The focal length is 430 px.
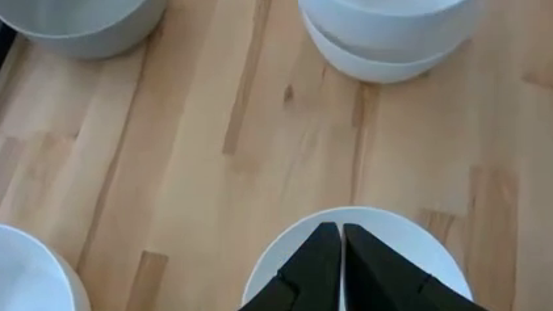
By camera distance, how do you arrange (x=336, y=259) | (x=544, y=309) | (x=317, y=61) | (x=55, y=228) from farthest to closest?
1. (x=317, y=61)
2. (x=55, y=228)
3. (x=544, y=309)
4. (x=336, y=259)

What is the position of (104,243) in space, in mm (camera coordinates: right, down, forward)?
(-143, 74, 362)

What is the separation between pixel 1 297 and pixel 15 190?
89 mm

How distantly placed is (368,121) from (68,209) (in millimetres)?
273

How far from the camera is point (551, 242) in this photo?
341mm

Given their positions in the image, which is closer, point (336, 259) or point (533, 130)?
point (336, 259)

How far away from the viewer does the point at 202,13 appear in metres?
0.43

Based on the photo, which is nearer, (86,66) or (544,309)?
(544,309)

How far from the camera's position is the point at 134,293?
34.7 centimetres

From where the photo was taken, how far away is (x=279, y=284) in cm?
7.1

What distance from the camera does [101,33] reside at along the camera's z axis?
368mm

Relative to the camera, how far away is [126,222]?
0.37m

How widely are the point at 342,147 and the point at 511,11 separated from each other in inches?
9.08

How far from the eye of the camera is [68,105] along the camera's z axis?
40.6 cm

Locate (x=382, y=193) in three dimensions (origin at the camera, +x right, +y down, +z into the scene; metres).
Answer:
(0.092, 0.033, 0.363)

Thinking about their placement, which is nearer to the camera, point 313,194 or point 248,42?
point 313,194

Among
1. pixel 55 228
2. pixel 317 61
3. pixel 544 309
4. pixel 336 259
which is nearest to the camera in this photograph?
pixel 336 259

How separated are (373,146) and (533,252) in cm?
16.1

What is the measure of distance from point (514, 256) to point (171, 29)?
377 millimetres

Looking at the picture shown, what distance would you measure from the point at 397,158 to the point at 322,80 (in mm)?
101

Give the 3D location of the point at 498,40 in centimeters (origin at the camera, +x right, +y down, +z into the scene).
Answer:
(21.9, -11.4, 40.7)

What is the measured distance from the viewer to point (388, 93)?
1.294 feet

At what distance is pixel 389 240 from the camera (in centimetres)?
30.9
